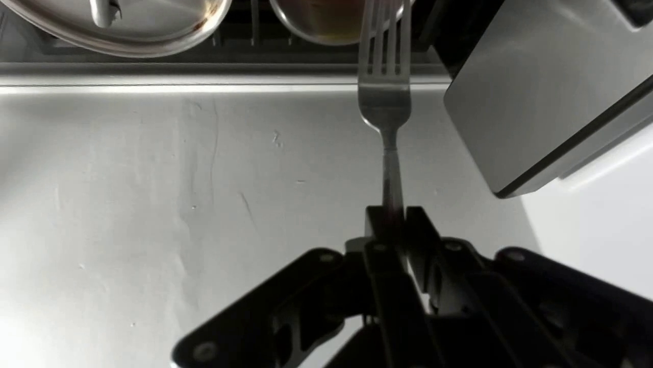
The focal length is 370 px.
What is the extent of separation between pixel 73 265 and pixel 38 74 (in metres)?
0.30

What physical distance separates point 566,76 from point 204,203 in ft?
1.48

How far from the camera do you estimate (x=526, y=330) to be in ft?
0.26

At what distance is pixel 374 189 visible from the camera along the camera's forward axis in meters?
0.57

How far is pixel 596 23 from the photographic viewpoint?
32.7cm

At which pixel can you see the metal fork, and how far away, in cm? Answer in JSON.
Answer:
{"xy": [385, 105], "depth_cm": 17.9}

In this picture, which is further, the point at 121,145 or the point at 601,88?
the point at 121,145

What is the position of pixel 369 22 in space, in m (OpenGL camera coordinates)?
(0.020, 0.081, -0.184)

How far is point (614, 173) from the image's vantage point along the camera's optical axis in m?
0.48

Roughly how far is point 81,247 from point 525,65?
1.858ft

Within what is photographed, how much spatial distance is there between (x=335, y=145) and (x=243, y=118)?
15.2cm

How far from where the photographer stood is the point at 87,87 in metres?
0.57

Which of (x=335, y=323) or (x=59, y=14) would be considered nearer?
(x=335, y=323)

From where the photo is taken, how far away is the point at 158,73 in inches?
22.89

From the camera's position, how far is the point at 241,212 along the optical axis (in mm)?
522

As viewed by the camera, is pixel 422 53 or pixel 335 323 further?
pixel 422 53

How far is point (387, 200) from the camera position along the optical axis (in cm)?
16.7

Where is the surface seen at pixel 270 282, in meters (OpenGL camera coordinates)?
(-0.017, -0.027, -0.106)
